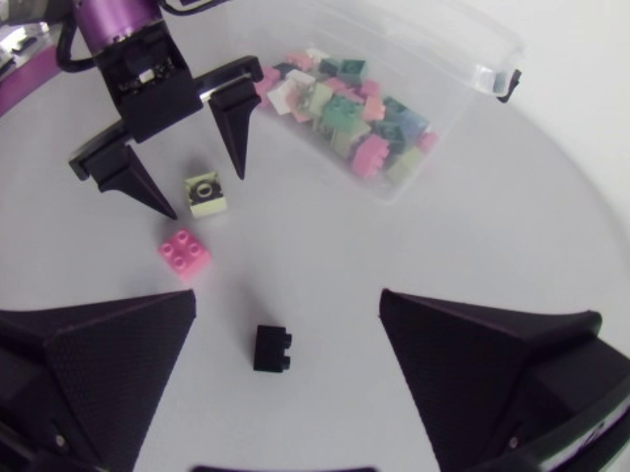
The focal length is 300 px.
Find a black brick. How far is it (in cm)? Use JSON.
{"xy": [272, 348], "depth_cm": 18.2}
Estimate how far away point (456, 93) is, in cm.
14.6
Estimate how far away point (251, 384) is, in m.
0.195
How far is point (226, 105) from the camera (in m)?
0.208
